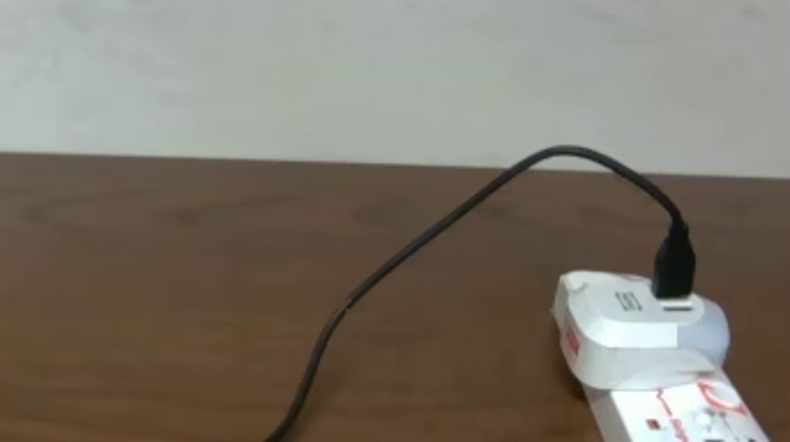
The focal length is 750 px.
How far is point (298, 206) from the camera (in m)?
0.54
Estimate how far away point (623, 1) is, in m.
0.55
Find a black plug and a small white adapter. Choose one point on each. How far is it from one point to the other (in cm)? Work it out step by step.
Black plug: pixel (675, 258), depth ≈ 34.1 cm
Small white adapter: pixel (646, 346), depth ≈ 33.3 cm
Gap in the image plane ≈ 4.3 cm
Depth gap = 34.1 - 33.3 = 0.8 cm
Total distance = √(gap in the image plane² + depth gap²) = √(4.3² + 0.8²) = 4.4 cm
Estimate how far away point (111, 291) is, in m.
0.45
